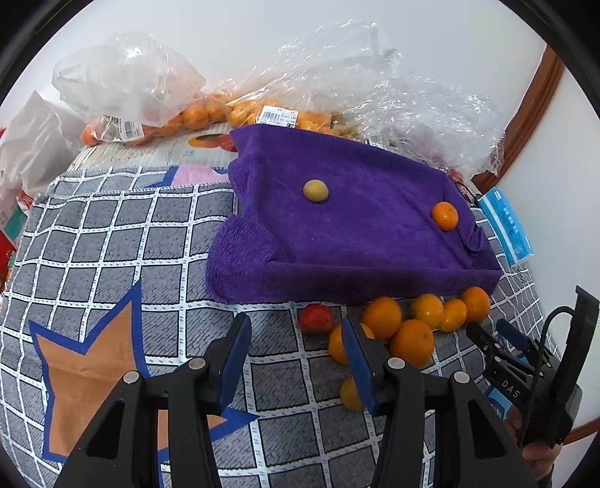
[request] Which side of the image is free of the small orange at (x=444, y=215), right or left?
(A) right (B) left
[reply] B
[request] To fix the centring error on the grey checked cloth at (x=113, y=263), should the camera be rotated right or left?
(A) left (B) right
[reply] A
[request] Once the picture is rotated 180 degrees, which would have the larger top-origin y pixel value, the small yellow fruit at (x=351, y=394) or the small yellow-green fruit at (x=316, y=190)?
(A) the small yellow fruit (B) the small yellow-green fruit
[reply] B
